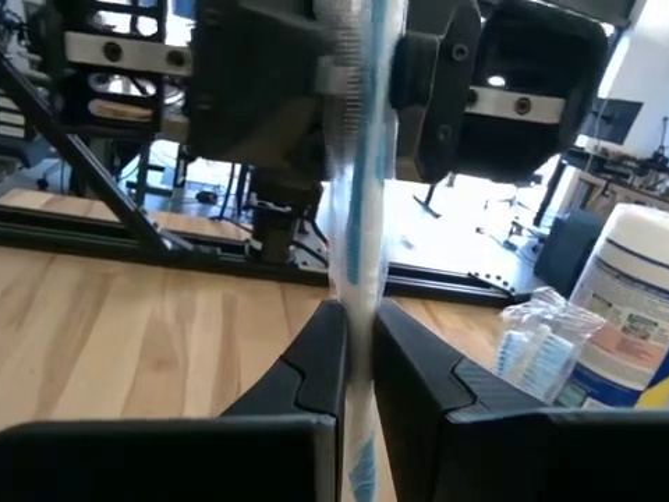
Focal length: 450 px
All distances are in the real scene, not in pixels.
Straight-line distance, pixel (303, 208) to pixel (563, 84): 411 millimeters.
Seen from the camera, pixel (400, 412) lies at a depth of 79 millimeters.
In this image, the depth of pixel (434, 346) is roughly 80 millimeters.
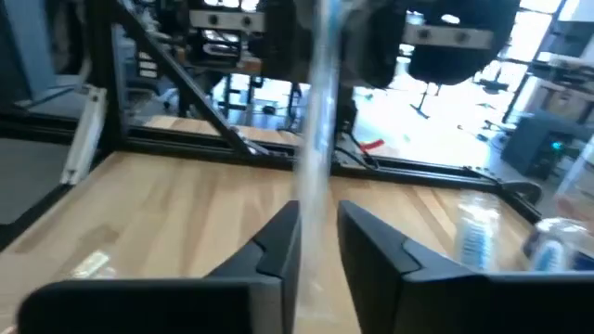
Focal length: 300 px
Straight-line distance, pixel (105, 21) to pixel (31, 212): 269 millimeters.
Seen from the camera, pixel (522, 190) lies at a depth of 574 millimeters.
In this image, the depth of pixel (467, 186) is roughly 585 millimeters.
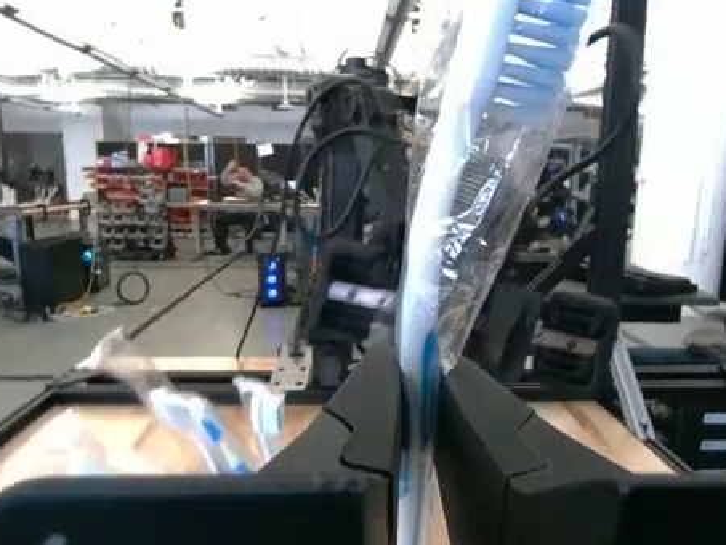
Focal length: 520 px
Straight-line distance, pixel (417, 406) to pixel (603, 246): 614 millimeters.
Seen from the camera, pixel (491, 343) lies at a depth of 301 millimeters.
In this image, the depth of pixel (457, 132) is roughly 92 millimeters.
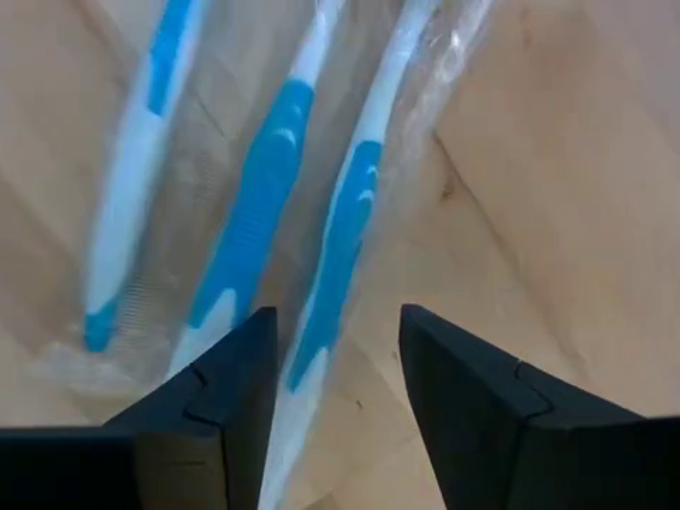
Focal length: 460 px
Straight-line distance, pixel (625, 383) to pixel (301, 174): 104 millimeters.
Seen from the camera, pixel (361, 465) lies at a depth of 129 millimeters.
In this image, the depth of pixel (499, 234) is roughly 121 millimeters.
